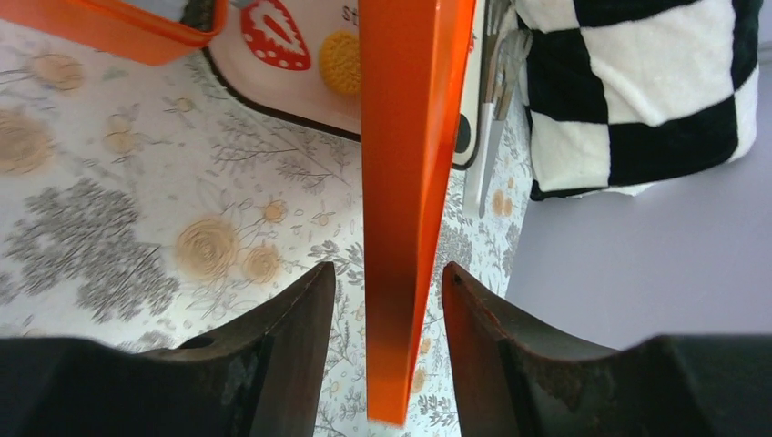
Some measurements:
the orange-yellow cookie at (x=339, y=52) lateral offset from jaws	4.0 centimeters left
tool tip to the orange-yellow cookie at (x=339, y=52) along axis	22.3 centimeters
